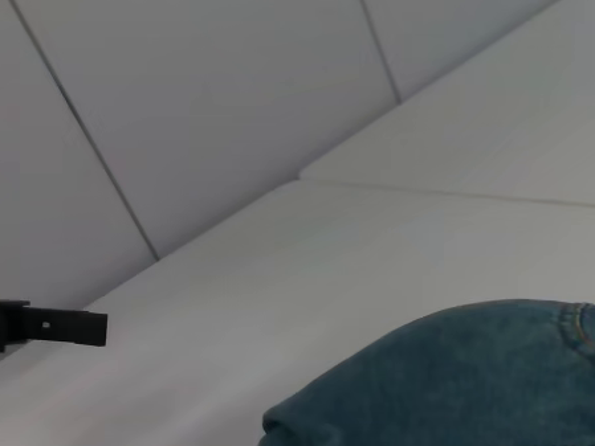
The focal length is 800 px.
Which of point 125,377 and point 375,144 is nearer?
point 125,377

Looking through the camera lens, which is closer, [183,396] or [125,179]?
[183,396]

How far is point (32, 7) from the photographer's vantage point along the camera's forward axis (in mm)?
798

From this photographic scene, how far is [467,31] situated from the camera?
107.9 centimetres

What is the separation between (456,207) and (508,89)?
0.279 metres

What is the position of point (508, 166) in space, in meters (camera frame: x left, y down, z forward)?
(-0.189, -0.051, 0.730)

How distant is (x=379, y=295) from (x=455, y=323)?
0.138 metres

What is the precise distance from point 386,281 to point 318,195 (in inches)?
10.25

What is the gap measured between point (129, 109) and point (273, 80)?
0.178 meters

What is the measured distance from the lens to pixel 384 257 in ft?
2.193

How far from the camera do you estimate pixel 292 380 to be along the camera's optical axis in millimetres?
557

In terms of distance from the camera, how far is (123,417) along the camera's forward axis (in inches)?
23.98

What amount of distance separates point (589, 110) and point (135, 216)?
0.478m

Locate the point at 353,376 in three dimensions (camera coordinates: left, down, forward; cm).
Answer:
(-3.3, 9.1, 47.4)

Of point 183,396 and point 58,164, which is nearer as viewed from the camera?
point 183,396

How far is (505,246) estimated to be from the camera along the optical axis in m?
0.601

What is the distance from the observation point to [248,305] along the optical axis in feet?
2.281

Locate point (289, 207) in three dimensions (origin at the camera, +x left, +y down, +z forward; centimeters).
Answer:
(0.9, -1.7, 87.8)

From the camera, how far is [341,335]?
1.908 feet

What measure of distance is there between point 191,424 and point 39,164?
38.1 cm

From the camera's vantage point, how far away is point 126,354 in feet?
2.330
